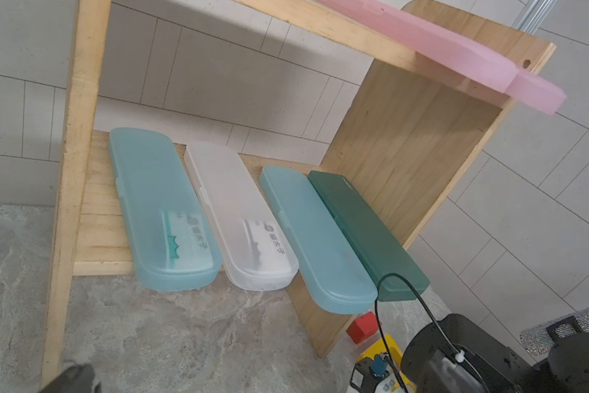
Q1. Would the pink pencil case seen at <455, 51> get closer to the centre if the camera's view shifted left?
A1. no

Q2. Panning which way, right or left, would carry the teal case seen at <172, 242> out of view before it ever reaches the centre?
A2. right

